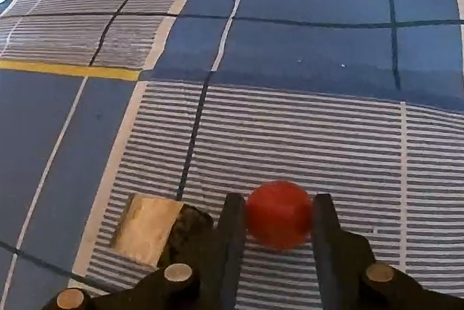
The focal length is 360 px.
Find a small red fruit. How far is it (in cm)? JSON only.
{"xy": [280, 215], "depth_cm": 11.9}
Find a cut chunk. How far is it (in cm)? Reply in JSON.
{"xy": [149, 227], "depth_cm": 10.7}
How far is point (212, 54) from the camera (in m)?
0.184
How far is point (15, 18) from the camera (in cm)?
21.8
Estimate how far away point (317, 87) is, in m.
0.168
